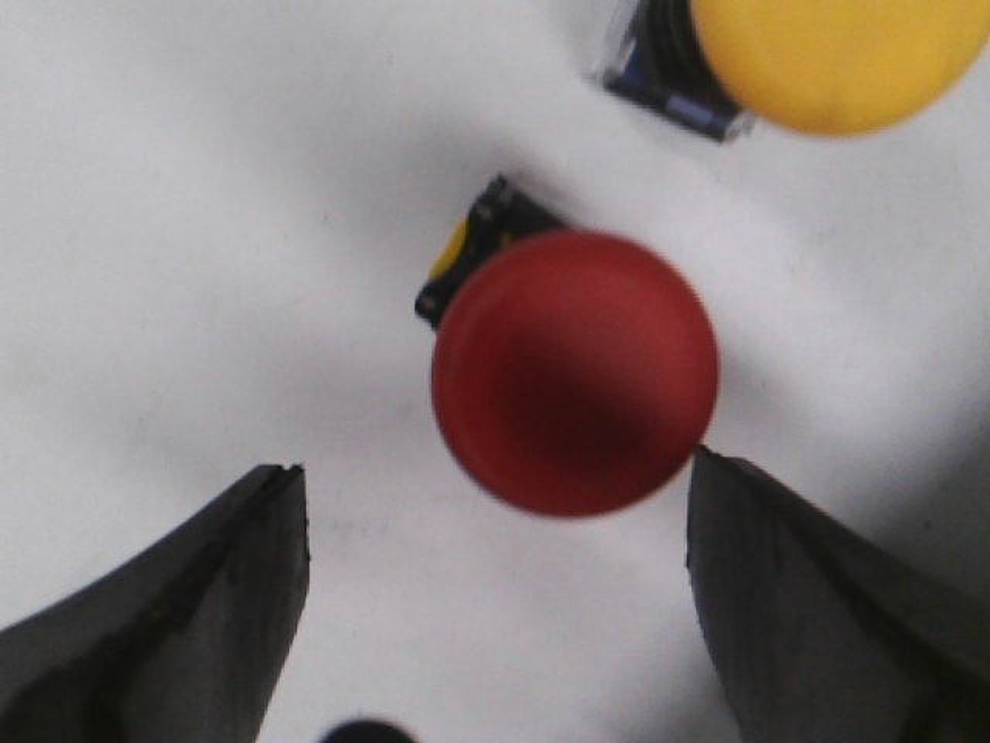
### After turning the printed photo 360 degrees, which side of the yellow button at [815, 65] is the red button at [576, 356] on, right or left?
left

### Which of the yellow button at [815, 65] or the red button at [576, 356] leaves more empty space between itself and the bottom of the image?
the yellow button

